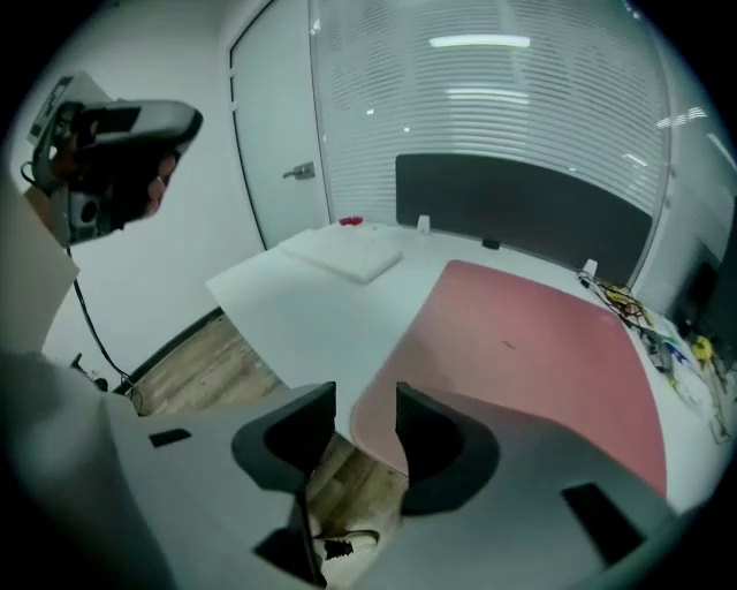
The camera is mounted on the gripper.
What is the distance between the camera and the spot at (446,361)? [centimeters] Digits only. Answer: 17.9
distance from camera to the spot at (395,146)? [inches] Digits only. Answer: 18.7
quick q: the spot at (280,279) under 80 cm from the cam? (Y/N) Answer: Y.
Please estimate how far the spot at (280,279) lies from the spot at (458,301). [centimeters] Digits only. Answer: 35.2
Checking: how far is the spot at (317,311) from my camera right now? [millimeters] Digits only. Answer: 264
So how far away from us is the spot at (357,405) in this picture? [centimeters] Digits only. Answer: 15.0
